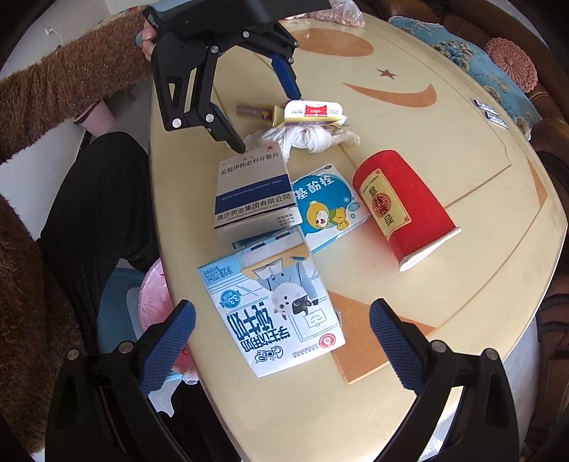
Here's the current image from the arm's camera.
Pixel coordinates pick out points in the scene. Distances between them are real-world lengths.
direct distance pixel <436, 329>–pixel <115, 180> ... 497 mm
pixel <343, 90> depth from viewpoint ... 251 mm
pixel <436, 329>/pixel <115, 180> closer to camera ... pixel <436, 329>
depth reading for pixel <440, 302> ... 161 mm
